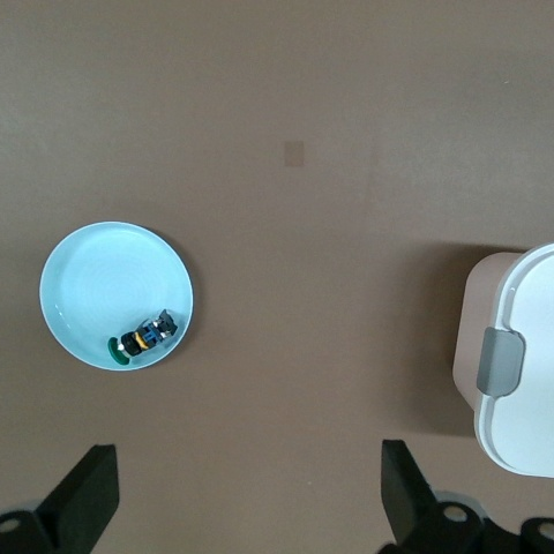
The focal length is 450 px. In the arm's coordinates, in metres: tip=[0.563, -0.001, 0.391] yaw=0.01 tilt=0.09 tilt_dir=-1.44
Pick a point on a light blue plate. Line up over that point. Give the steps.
Light blue plate: at (111, 276)
Where the gripper would land: (268, 274)
Offset right in the picture ≈ -0.194 m
Offset up in the picture ≈ 0.003 m
Picture right, in the arm's axes = (cos(yaw), sin(yaw)) = (cos(0.01), sin(0.01)) = (1.000, 0.010)
Picture up, in the arm's axes = (-sin(yaw), cos(yaw)) = (-0.010, 1.000)
Move = offset right × picture right + offset up × picture up = -0.194 × (1.000, 0.010) + 0.003 × (-0.010, 1.000) = (-0.194, 0.001) m
Goal = tip + move = (0.563, -0.001) + (-0.194, 0.001) = (0.369, 0.000) m
Length of the move = √((-0.194)² + 0.001²) = 0.194 m
Already lined up (within 0.02 m)? 0.194 ≥ 0.02, so no
